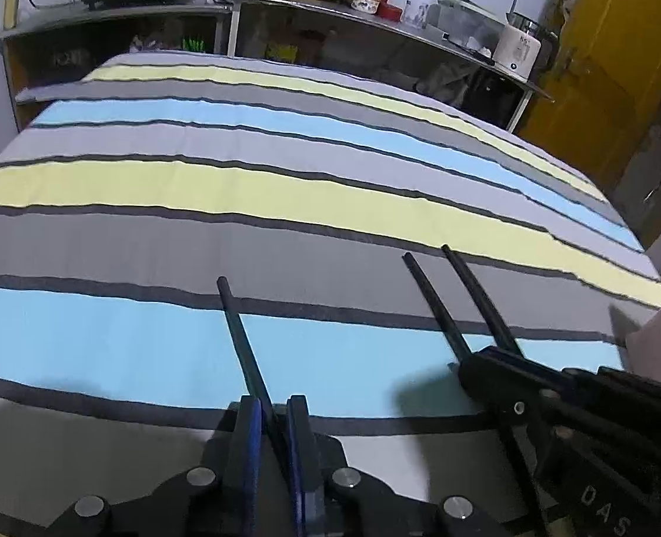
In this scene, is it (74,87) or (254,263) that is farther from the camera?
(74,87)

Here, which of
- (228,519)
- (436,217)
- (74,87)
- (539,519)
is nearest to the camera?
(228,519)

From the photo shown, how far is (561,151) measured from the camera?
1.355 m

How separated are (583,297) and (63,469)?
0.335 metres

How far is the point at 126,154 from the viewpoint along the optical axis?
0.639ft

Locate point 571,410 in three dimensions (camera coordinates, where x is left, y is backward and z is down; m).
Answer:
(-0.090, -0.102, 0.047)

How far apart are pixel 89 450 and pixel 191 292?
7.7 cm

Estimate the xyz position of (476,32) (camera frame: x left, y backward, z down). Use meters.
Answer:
(-0.586, -1.077, -0.905)

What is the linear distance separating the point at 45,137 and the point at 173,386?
0.220 m

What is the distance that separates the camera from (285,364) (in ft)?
0.443

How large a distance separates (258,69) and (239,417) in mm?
372

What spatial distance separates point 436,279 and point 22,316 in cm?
20.4

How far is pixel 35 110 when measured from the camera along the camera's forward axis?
2.784 feet

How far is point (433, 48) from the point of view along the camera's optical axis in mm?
1205

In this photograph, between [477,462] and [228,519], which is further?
[477,462]

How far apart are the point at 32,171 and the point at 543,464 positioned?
0.958ft

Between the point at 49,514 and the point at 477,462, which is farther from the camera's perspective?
the point at 477,462

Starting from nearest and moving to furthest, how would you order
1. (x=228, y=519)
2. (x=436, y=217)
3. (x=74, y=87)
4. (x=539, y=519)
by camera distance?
(x=228, y=519)
(x=539, y=519)
(x=436, y=217)
(x=74, y=87)

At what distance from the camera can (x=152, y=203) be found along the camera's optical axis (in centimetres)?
17.2

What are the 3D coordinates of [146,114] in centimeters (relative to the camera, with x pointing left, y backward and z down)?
(13.5, -23.4, -12.3)

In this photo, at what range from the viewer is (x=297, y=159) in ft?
0.764

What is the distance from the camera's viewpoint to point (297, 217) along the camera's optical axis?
7.59 inches

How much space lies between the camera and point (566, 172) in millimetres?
466
